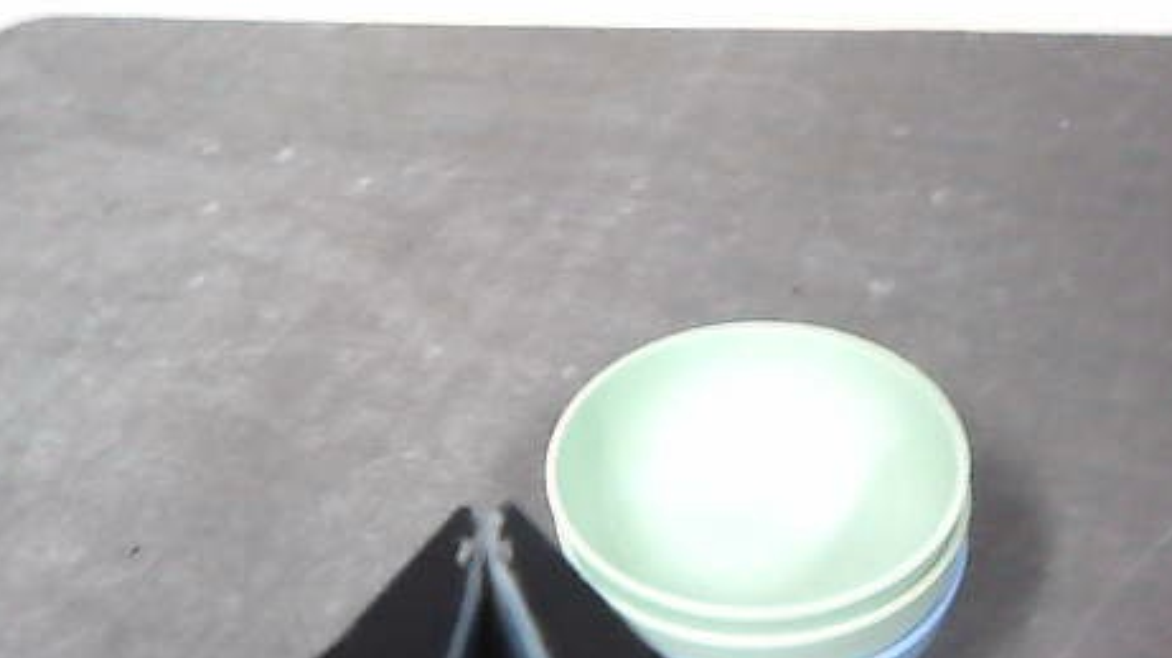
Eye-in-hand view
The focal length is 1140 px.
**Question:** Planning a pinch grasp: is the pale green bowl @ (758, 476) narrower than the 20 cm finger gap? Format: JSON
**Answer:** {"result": true}

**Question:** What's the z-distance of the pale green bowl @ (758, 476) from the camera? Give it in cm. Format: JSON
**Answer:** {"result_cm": 44.1}

